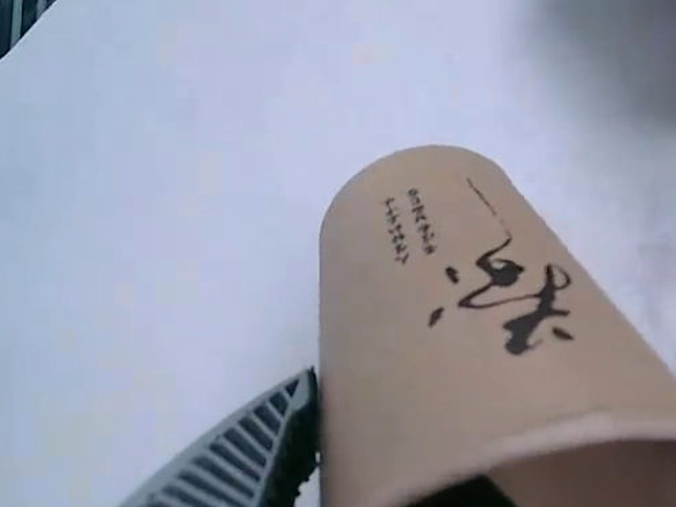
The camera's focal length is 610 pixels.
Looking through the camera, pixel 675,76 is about 6 inches away.
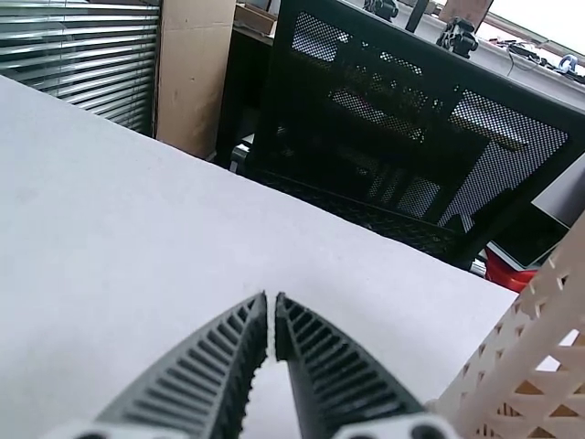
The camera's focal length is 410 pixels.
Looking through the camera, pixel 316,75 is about 22 inches away.
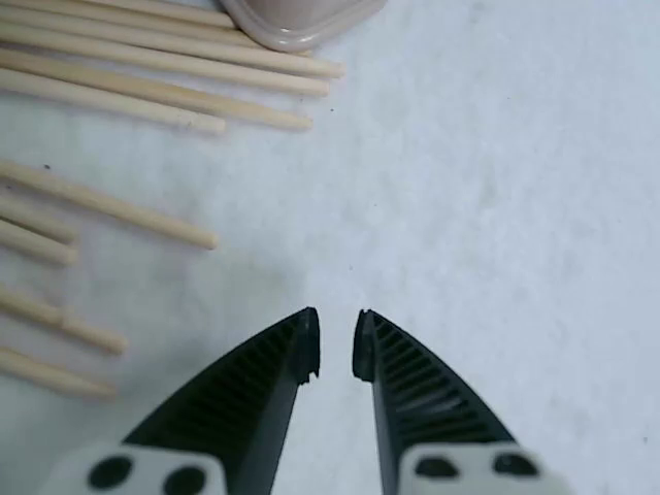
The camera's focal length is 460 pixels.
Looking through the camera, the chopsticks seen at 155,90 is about 8 inches away.
